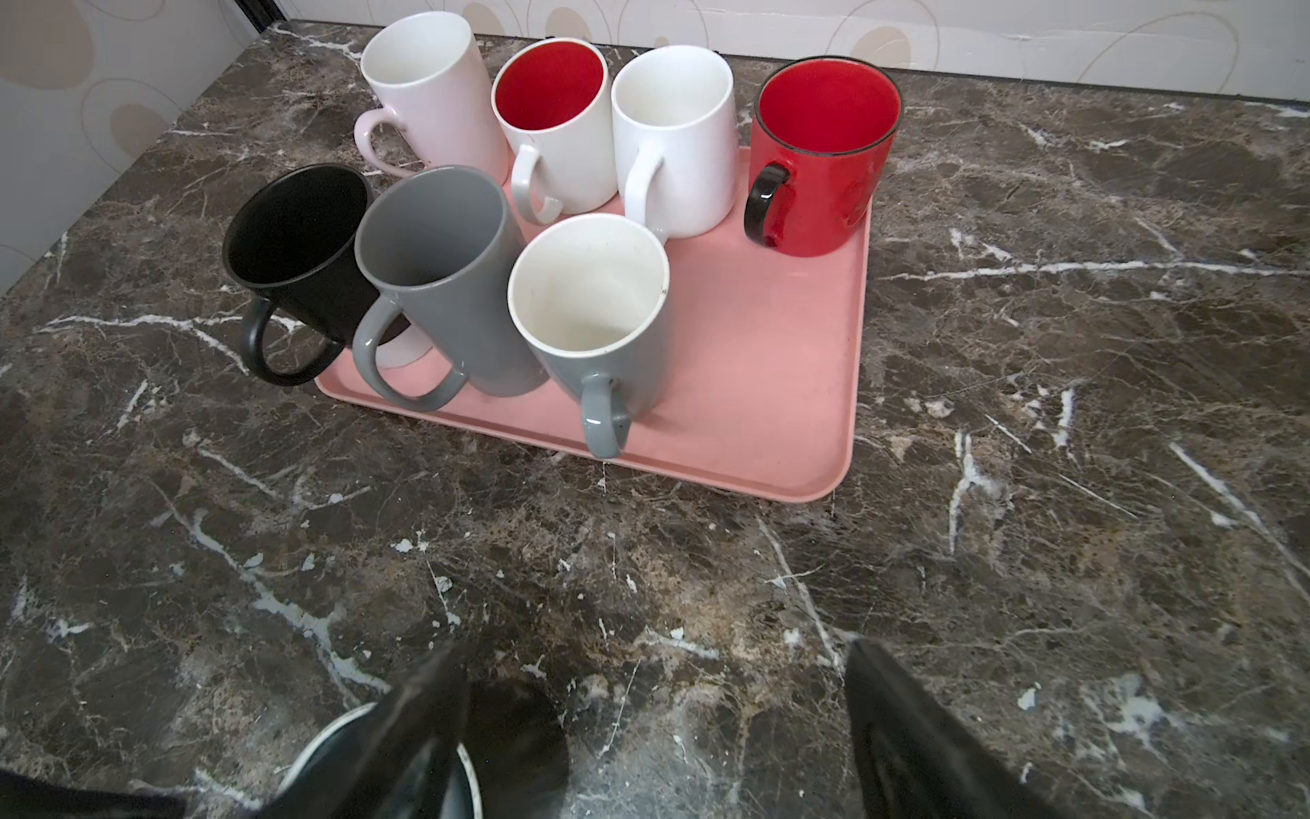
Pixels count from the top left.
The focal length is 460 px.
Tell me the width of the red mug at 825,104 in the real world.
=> 8.2 cm
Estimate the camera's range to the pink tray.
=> 29.1 cm
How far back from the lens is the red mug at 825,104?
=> 31.0 cm
